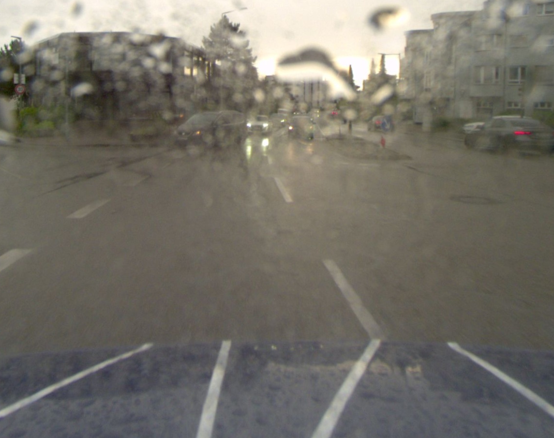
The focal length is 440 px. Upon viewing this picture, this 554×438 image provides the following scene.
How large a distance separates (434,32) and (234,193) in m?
50.0

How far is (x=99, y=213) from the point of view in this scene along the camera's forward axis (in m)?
7.24

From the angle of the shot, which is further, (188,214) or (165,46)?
(165,46)

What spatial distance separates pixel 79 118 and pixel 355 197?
3172 centimetres

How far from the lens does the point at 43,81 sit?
34746 mm

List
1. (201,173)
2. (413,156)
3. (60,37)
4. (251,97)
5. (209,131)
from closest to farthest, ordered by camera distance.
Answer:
(201,173), (413,156), (209,131), (60,37), (251,97)

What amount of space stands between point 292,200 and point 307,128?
19.7 meters

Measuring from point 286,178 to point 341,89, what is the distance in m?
13.8

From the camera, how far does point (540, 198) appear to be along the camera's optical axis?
362 inches

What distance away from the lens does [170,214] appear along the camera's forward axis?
7.30 meters

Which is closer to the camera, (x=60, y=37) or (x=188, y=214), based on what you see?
(x=188, y=214)

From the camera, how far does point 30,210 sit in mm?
7387

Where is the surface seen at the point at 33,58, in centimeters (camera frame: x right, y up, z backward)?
(-2298, 1464, -3677)

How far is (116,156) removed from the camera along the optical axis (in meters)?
16.1

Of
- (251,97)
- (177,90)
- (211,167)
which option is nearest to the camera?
(211,167)

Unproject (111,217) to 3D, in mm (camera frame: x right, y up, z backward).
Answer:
(-2714, 22, -6980)

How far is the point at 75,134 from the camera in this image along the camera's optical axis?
25139 mm

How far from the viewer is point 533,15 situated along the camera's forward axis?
38.9 m

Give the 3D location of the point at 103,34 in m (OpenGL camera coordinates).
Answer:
(-13.77, 14.30, -31.22)

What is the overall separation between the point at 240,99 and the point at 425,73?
22.2 metres

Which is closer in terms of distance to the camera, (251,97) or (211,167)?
(211,167)

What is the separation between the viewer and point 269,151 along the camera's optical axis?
1909 centimetres

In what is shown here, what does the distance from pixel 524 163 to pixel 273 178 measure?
29.9 feet
